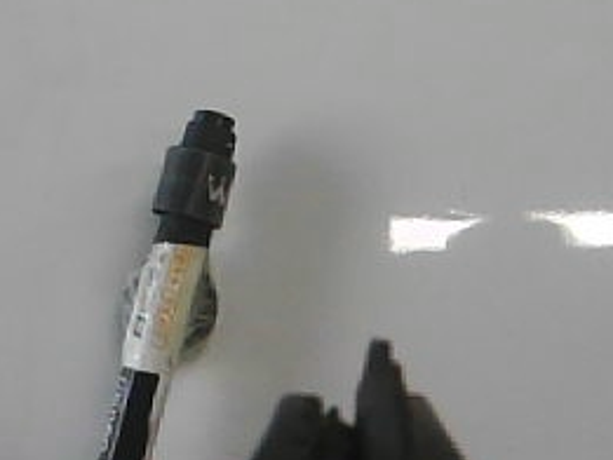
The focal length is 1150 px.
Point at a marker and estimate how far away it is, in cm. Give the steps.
Position in the image: (193, 191)
Edges: (125, 335), (179, 348)
Size in the image = sqrt((179 - 125)^2 + (348 - 335)^2) = 56 px
Physical size ≈ 1.7 cm
Depth = focal length * physical size / size in the image = 1150 * 1.7 / 56 = 34.9 cm
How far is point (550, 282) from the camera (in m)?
0.370
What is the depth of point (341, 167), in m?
0.372
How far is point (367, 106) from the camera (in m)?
0.375
